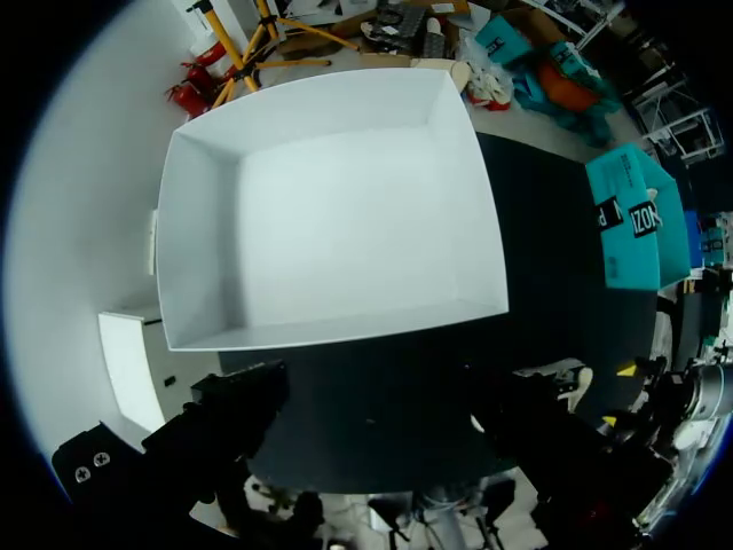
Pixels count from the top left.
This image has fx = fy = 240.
Could you estimate how far the spot at pixel (196, 180) is from the camera in m?
Answer: 0.269
Would you say the spot at pixel (165, 276) or the spot at pixel (346, 119) is farther from the camera?
Answer: spot at pixel (346, 119)
Give me the direct distance from the spot at pixel (383, 243) to the spot at pixel (346, 119). (Unit: m)
Answer: 0.197
